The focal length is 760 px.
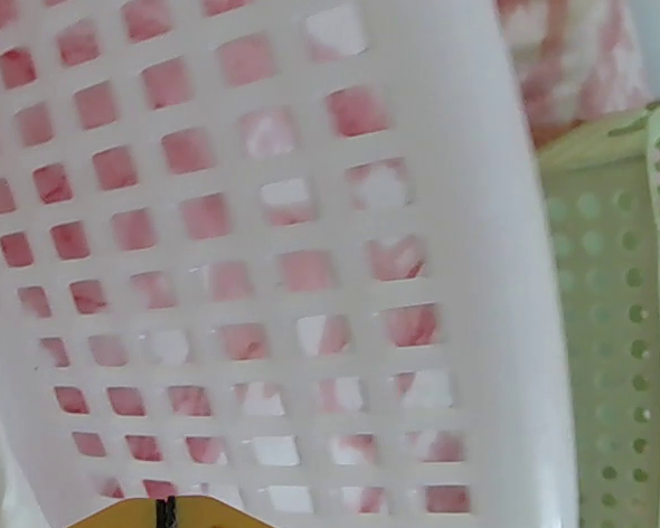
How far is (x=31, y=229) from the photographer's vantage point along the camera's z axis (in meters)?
0.129

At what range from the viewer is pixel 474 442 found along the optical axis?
111 mm

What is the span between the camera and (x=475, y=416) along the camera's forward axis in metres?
0.109

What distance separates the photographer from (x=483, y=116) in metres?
0.095

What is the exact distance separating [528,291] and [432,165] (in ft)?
0.074

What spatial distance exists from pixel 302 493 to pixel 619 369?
0.204 m

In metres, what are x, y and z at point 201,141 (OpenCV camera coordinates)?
(-0.019, -0.018, 0.110)

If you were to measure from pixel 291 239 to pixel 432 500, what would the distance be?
50 mm

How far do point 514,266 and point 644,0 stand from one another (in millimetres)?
636

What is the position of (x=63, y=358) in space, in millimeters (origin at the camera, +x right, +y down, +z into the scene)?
(-50, 19, 138)

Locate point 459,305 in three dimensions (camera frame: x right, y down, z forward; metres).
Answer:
(0.018, 0.006, 0.104)

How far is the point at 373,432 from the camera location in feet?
0.384

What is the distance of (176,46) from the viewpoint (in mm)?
105

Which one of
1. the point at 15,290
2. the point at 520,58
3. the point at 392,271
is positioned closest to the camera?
the point at 392,271

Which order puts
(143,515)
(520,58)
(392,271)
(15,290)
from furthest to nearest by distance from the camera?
(520,58)
(15,290)
(392,271)
(143,515)

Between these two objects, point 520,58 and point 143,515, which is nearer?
point 143,515

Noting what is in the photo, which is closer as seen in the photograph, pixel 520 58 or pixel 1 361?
pixel 1 361

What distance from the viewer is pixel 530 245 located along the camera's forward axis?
0.101 metres

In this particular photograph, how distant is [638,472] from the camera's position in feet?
0.966

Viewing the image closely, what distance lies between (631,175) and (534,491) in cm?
18.5

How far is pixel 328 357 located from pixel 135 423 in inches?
1.73

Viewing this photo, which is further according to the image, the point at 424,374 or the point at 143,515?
the point at 424,374

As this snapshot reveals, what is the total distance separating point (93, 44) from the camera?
0.362ft
